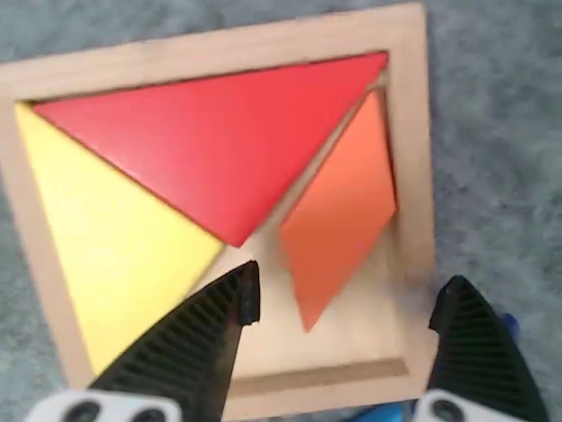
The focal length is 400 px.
Q1. what is distance of point column 108, row 301 to the camera
A1. around 13.2 cm

Q2. What depth does the camera see point column 103, row 170 at?
A2. around 12.1 cm

Q3. Estimate depth: the wooden tray at column 413, row 176.
A3. around 11.8 cm

Q4. camera to point column 52, row 139 distance pls
A4. around 11.9 cm

Q5. How far is point column 52, row 139 to the wooden tray at column 413, row 176?
A5. around 10.7 cm

Q6. Report the depth value at point column 551, row 30.
A6. around 11.2 cm

